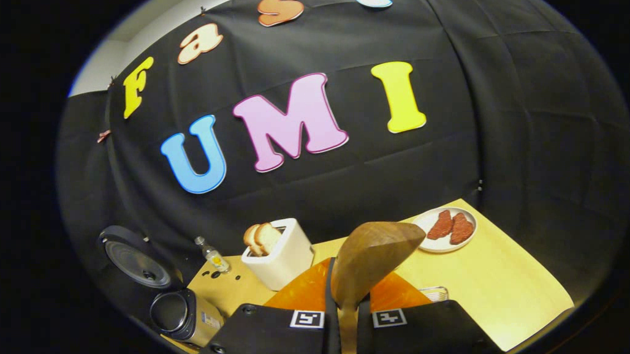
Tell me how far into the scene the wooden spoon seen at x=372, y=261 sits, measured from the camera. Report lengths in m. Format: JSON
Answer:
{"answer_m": 0.067}
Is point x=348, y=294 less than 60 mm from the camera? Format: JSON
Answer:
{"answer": false}
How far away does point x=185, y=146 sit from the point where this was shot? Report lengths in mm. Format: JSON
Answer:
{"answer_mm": 672}
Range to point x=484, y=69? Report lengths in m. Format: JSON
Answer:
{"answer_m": 0.444}
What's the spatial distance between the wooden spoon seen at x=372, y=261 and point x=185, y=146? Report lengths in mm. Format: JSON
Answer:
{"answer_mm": 844}
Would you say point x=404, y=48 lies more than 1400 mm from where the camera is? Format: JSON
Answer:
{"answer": false}
